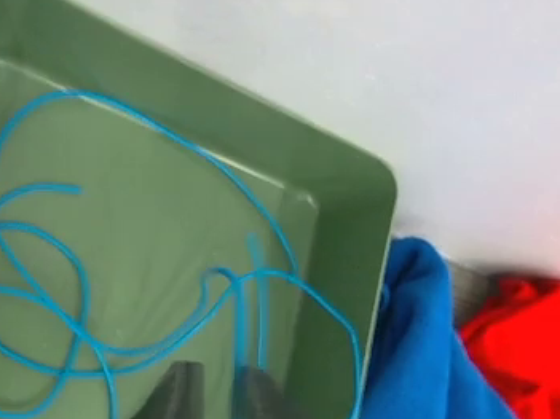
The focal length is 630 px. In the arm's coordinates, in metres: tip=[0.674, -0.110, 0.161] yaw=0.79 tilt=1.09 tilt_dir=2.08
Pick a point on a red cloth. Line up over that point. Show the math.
Red cloth: at (544, 343)
Where the gripper would land: (74, 380)
Offset right in the image ≈ 0.243 m
Offset up in the image ≈ 0.021 m
Image right, in the arm's axes = (cos(yaw), sin(yaw)) = (cos(0.79), sin(0.79)) = (0.704, 0.710)
Image up, in the arm's axes = (-sin(yaw), cos(yaw)) = (-0.710, 0.704)
Move = offset right × image right + offset up × image up = 0.243 × (0.704, 0.710) + 0.021 × (-0.710, 0.704) = (0.156, 0.187) m
Goal = tip + move = (0.674, -0.110) + (0.156, 0.187) = (0.830, 0.077) m
Length of the move = √(0.156² + 0.187²) = 0.244 m
Lined up to begin with (within 0.02 m)? 0.244 ≥ 0.02, so no
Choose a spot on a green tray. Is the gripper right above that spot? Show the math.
Green tray: at (155, 217)
Where the gripper would land: (74, 380)
Offset right in the image ≈ 0.033 m
Offset up in the image ≈ 0.073 m
Image right, in the arm's axes = (cos(yaw), sin(yaw)) = (cos(0.79), sin(0.79)) = (0.704, 0.710)
Image up, in the arm's axes = (-sin(yaw), cos(yaw)) = (-0.710, 0.704)
Move = offset right × image right + offset up × image up = 0.033 × (0.704, 0.710) + 0.073 × (-0.710, 0.704) = (-0.029, 0.075) m
Goal = tip + move = (0.674, -0.110) + (-0.029, 0.075) = (0.645, -0.035) m
Length of the move = √((-0.029)² + 0.075²) = 0.080 m
Lined up (within 0.02 m)? 0.080 ≥ 0.02, so no
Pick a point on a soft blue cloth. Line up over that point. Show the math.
Soft blue cloth: at (431, 411)
Where the gripper would land: (74, 380)
Offset right in the image ≈ 0.143 m
Offset up in the image ≈ -0.013 m
Image right, in the arm's axes = (cos(yaw), sin(yaw)) = (cos(0.79), sin(0.79)) = (0.704, 0.710)
Image up, in the arm's axes = (-sin(yaw), cos(yaw)) = (-0.710, 0.704)
Move = offset right × image right + offset up × image up = 0.143 × (0.704, 0.710) + (-0.013) × (-0.710, 0.704) = (0.110, 0.092) m
Goal = tip + move = (0.674, -0.110) + (0.110, 0.092) = (0.784, -0.018) m
Length of the move = √(0.110² + 0.092²) = 0.143 m
Lined up to begin with (within 0.02 m)? 0.143 ≥ 0.02, so no
